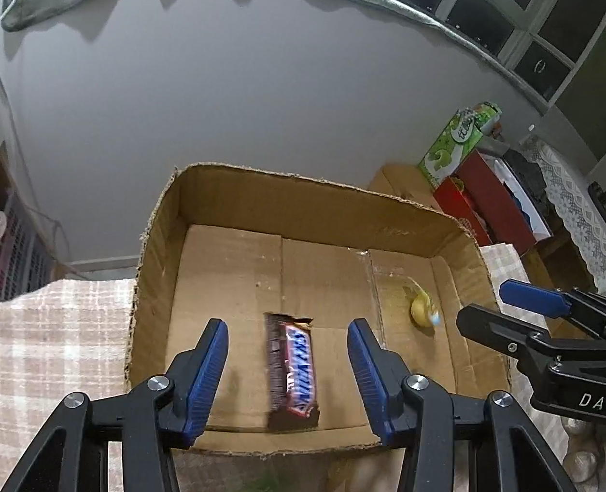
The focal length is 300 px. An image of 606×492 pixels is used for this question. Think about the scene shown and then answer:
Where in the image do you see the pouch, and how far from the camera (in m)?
[423,310], 0.231 m

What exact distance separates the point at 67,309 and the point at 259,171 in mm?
171

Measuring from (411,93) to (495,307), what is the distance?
58.9cm

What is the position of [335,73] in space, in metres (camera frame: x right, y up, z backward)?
(0.069, 0.345, -0.520)

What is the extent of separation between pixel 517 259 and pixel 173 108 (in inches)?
25.20

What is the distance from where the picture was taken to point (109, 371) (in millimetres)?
151

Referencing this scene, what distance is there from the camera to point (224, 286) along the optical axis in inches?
8.15

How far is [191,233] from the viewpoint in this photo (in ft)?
0.723

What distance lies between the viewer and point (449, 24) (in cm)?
112.0

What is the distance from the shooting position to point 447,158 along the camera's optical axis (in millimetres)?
775

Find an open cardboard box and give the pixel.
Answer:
[308,192]

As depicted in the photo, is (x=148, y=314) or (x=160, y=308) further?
(x=160, y=308)

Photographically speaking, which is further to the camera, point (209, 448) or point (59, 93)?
point (59, 93)

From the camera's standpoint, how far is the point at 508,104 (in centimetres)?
71.2

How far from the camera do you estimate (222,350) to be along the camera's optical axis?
0.107 meters

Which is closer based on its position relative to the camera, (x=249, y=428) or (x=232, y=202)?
(x=249, y=428)

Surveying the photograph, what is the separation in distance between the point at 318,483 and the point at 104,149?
2.095 ft

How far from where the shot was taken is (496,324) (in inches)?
4.85

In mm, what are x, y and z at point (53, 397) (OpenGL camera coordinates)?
(-162, -100, -123)
